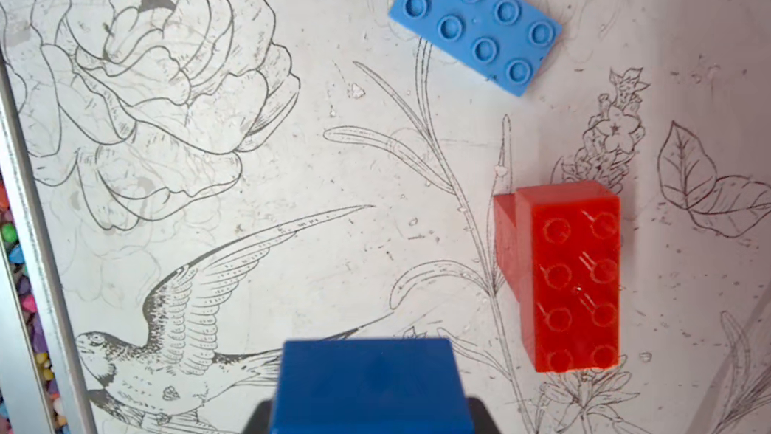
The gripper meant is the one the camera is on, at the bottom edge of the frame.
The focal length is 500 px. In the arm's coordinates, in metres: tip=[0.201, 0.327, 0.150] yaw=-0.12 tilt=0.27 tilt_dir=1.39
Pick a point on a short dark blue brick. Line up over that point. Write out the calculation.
Short dark blue brick: at (366, 404)
Where the gripper would land: (371, 430)
Error right in the picture ≈ -0.001 m
Error up in the picture ≈ 0.014 m
Picture right, in the arm's axes = (cos(yaw), sin(yaw)) = (cos(-0.12), sin(-0.12)) = (0.993, -0.120)
Picture up, in the arm's axes = (-sin(yaw), cos(yaw)) = (0.120, 0.993)
Move = error right × picture right + error up × picture up = -0.001 × (0.993, -0.120) + 0.014 × (0.120, 0.993) = (0.001, 0.014) m
Target = tip + move = (0.201, 0.327) + (0.001, 0.014) = (0.202, 0.341) m
Distance to move = √(0.001² + 0.014²) = 0.014 m
Lined up before the move (within 0.02 m)? 0.014 < 0.02, so yes
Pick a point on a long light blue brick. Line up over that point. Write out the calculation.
Long light blue brick: at (475, 18)
Where the gripper would land: (371, 430)
Error right in the picture ≈ 0.043 m
Error up in the picture ≈ 0.077 m
Picture right, in the arm's axes = (cos(yaw), sin(yaw)) = (cos(-0.12), sin(-0.12)) = (0.993, -0.120)
Picture up, in the arm's axes = (-sin(yaw), cos(yaw)) = (0.120, 0.993)
Move = error right × picture right + error up × picture up = 0.043 × (0.993, -0.120) + 0.077 × (0.120, 0.993) = (0.052, 0.071) m
Target = tip + move = (0.201, 0.327) + (0.052, 0.071) = (0.253, 0.398) m
Distance to move = √(0.052² + 0.071²) = 0.088 m
Lined up before the move (within 0.02 m)? 0.088 ≥ 0.02, so no
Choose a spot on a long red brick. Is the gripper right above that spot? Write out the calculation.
Long red brick: at (572, 280)
Where the gripper would land: (371, 430)
Error right in the picture ≈ 0.074 m
Error up in the picture ≈ -0.009 m (measured in the arm's xy plane; from this camera angle, the point appears above the landing spot)
Picture right, in the arm's axes = (cos(yaw), sin(yaw)) = (cos(-0.12), sin(-0.12)) = (0.993, -0.120)
Picture up, in the arm's axes = (-sin(yaw), cos(yaw)) = (0.120, 0.993)
Move = error right × picture right + error up × picture up = 0.074 × (0.993, -0.120) + (-0.009) × (0.120, 0.993) = (0.072, -0.018) m
Target = tip + move = (0.201, 0.327) + (0.072, -0.018) = (0.273, 0.309) m
Distance to move = √(0.072² + (-0.018)²) = 0.074 m
Lined up (within 0.02 m)? 0.074 ≥ 0.02, so no
